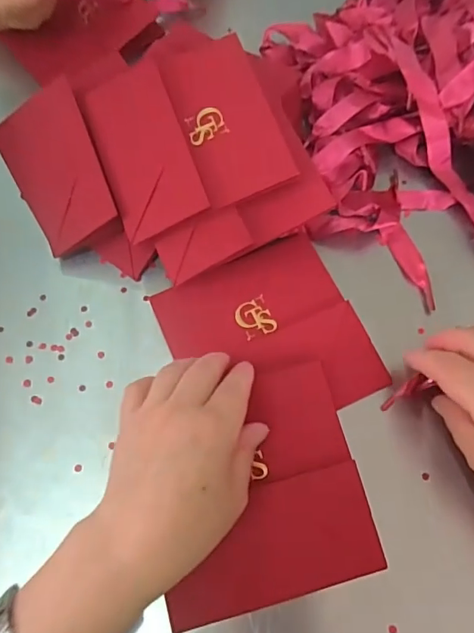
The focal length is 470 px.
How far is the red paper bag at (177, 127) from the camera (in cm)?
37.3
